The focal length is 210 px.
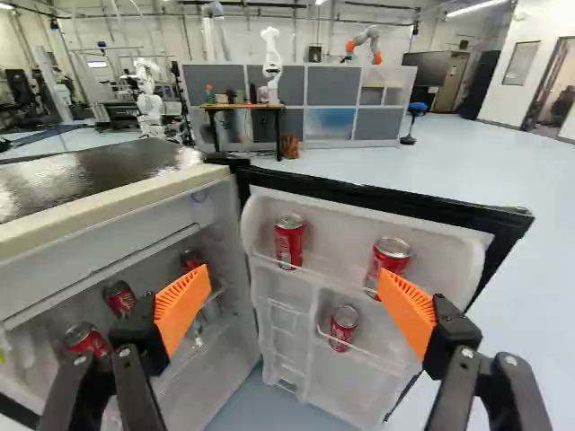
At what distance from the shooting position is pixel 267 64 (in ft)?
7.969

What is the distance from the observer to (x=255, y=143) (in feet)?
11.446

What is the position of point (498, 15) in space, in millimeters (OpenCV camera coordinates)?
(5771, -5978, 5689)

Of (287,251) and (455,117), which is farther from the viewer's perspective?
(455,117)

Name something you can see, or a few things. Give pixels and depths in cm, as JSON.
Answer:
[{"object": "open fridge door", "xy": [359, 223], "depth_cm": 36.2}, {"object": "hinge-side can", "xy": [288, 239], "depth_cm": 38.7}, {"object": "cabinet", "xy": [211, 359], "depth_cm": 83.0}]

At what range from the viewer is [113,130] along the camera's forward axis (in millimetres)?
4767

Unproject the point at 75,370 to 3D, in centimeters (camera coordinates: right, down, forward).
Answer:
(-9.8, 6.5, 9.2)

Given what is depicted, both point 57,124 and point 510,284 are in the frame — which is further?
point 57,124

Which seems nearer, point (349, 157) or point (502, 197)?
point (502, 197)

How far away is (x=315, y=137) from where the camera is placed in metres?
3.690

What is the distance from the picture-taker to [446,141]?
4300 millimetres

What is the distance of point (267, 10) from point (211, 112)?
223.57 inches

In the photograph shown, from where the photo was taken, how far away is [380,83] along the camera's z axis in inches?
133.73

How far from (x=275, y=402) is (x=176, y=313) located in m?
0.834

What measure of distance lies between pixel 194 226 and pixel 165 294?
0.416 metres

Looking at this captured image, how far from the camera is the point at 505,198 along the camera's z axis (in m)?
2.180

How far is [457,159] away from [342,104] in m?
1.993

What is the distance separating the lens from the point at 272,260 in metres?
0.444
